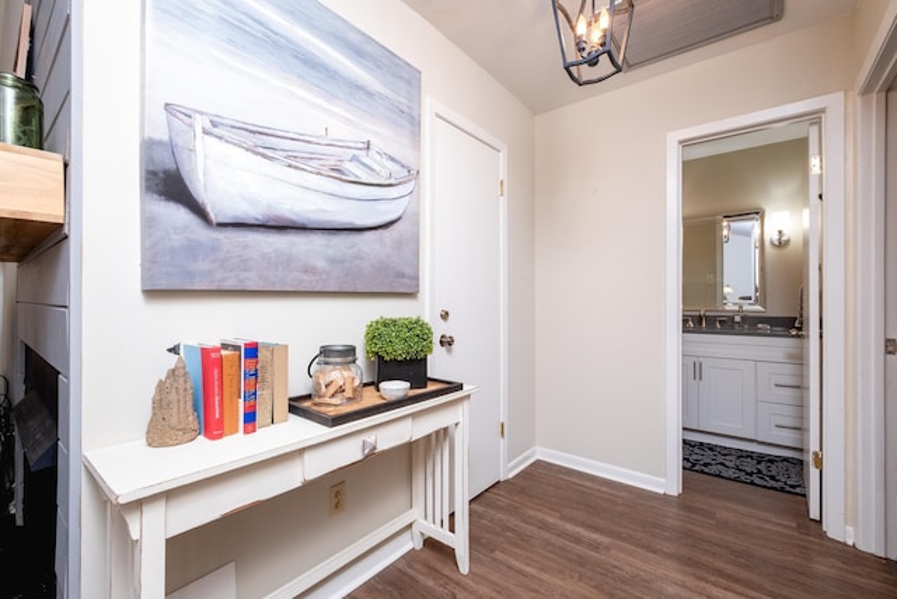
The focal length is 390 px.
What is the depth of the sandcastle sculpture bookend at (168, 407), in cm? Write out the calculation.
Edge pixels: (178, 356), (190, 442)
Physical size ~ 21.7 cm
Apparent size = sqrt((190 - 178)**2 + (442 - 356)**2) = 87 px
Depth = focal length * physical size / apparent size = 390 * 21.7 / 87 = 97.3 cm
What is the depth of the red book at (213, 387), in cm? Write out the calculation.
Edge pixels: (211, 345), (212, 440)
Physical size ~ 24.8 cm
Apparent size = sqrt((212 - 211)**2 + (440 - 345)**2) = 95 px
Depth = focal length * physical size / apparent size = 390 * 24.8 / 95 = 101.8 cm
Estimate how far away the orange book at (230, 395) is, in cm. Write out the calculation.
Edge pixels: (230, 349), (232, 435)
Physical size ~ 23.0 cm
Apparent size = sqrt((232 - 230)**2 + (435 - 349)**2) = 86 px
Depth = focal length * physical size / apparent size = 390 * 23.0 / 86 = 104.3 cm
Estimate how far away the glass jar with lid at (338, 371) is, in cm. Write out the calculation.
Edge pixels: (334, 344), (334, 405)
Physical size ~ 20.2 cm
Apparent size = 405 - 344 = 61 px
Depth = focal length * physical size / apparent size = 390 * 20.2 / 61 = 129.1 cm
